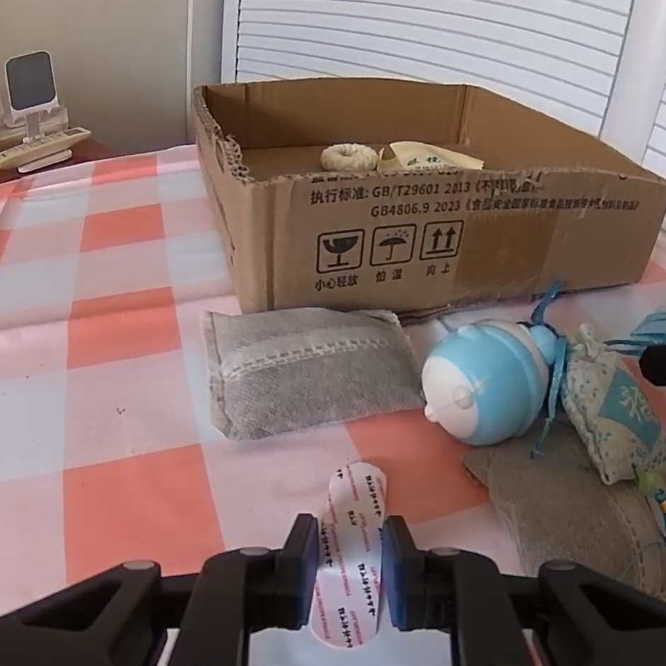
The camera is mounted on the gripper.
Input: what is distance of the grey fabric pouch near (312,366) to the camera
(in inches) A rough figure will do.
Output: 8 inches
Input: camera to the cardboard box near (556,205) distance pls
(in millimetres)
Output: 235 millimetres
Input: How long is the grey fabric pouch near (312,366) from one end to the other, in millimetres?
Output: 83 millimetres
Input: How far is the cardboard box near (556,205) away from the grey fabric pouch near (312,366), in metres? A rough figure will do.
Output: 0.15 metres
